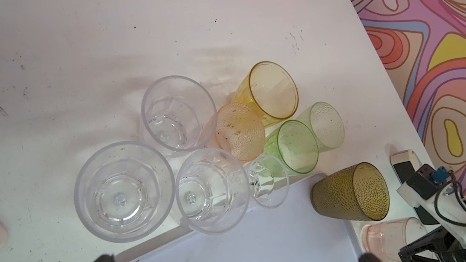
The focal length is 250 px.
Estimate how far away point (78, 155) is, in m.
0.296
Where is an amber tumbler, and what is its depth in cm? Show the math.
Location: (351, 195)
Edges: (349, 167), (349, 219)
Span in the image = 219 - 167 = 52 px
True span ≈ 7.1 cm
Distance = focal length × true span / span in the image = 250 × 7.1 / 52 = 34.1 cm
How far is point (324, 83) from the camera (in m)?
0.555
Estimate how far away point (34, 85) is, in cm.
29.7
